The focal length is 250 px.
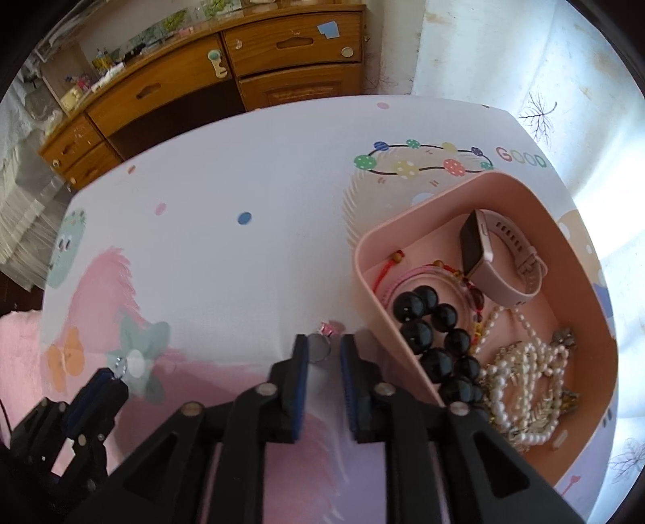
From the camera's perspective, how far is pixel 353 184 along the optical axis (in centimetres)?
16.6

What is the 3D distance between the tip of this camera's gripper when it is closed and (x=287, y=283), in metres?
0.043

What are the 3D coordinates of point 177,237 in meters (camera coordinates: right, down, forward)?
(-0.111, -0.031, 0.163)

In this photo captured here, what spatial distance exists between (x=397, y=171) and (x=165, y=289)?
0.192 meters

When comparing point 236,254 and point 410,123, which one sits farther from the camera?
point 410,123

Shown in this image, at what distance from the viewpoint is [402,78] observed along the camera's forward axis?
0.354 metres

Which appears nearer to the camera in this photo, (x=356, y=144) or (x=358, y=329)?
(x=358, y=329)

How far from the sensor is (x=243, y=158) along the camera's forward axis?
0.606 feet

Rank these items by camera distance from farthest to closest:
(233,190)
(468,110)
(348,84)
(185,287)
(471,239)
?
(348,84) > (468,110) > (233,190) > (185,287) > (471,239)

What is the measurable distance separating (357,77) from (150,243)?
65.6 centimetres

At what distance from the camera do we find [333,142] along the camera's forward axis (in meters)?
0.183

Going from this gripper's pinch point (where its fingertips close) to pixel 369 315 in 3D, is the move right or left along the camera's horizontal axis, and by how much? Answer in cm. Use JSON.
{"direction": "right", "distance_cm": 2.0}

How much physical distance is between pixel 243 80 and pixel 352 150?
55.5cm

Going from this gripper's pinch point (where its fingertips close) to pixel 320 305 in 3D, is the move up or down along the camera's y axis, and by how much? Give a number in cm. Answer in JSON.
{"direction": "up", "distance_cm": 2.1}

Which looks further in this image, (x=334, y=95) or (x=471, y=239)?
(x=334, y=95)

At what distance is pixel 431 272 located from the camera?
135 mm

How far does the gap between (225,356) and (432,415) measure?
0.379ft

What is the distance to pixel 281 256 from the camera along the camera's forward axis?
0.496 ft

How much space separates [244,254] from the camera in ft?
0.503

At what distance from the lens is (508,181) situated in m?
0.111

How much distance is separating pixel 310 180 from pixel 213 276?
96mm

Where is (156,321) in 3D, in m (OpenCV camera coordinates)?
(-0.118, 0.031, 0.142)

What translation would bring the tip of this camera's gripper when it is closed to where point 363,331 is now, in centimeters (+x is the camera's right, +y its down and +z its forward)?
(2.1, -0.7, 0.3)

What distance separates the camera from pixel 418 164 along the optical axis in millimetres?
171

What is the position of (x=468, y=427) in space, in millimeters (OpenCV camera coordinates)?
(41, 42, 52)

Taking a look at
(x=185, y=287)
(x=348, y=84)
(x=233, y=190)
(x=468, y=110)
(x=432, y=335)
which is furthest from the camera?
(x=348, y=84)

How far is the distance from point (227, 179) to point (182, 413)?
0.173 metres
